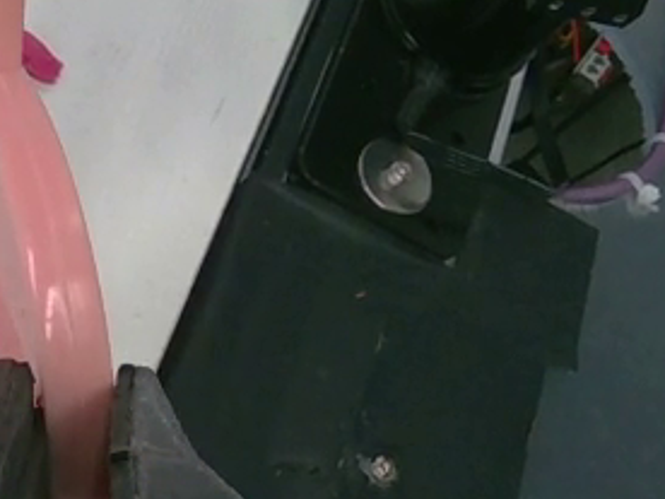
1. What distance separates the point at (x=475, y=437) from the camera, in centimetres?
about 37.5cm
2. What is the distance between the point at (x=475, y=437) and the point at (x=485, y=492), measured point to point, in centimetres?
about 1.9cm
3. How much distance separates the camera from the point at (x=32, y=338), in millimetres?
about 131mm
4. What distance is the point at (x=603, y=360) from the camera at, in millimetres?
about 417mm
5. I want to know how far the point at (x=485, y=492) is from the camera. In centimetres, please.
about 36.9cm
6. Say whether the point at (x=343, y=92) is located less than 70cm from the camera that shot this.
yep
